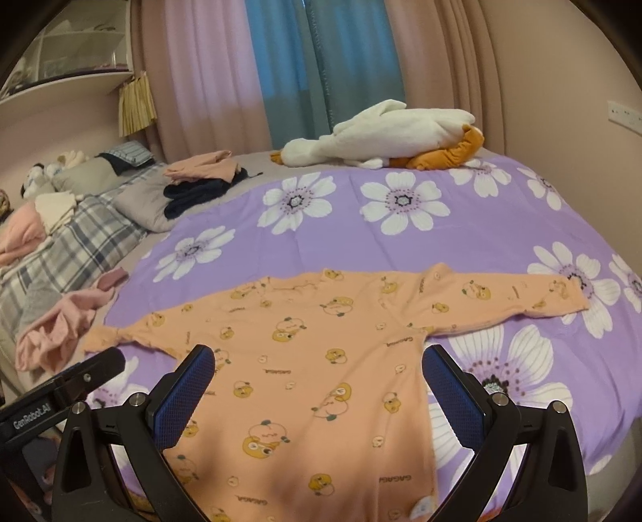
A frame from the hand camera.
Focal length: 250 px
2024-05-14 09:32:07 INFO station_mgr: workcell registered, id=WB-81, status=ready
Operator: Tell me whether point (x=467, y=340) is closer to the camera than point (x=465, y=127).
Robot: yes
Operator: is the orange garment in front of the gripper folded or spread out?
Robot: spread out flat
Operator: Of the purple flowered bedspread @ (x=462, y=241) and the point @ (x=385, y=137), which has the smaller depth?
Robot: Looks like the purple flowered bedspread.
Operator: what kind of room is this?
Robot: It's a bedroom, with a bed in front of closed curtains.
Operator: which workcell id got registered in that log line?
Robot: The registered workcell id is WB-81.
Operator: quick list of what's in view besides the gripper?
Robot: A child's orange garment, a flowered bedspread, a white and orange plush toy, piles of clothes, a plaid cloth, curtains and a wall shelf.
